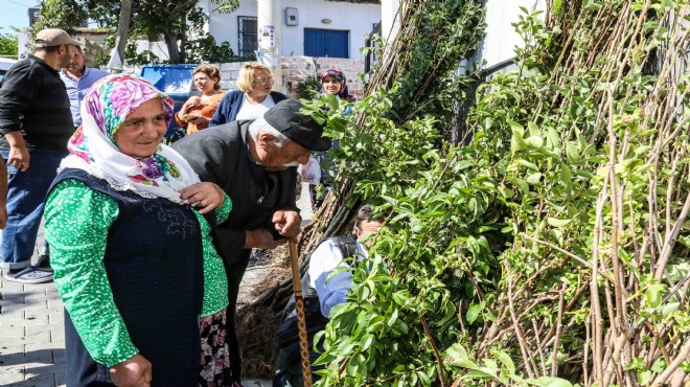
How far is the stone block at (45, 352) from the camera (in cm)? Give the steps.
Endpoints: (26, 352), (63, 355)
Physical size ≈ 22.8 cm
Size in the image = √((63 - 26)² + (355 - 352)²) = 37 px
Focal length ≈ 710 px
Distance = focal length × physical size / size in the image = 710 × 22.8 / 37 = 437.5 cm
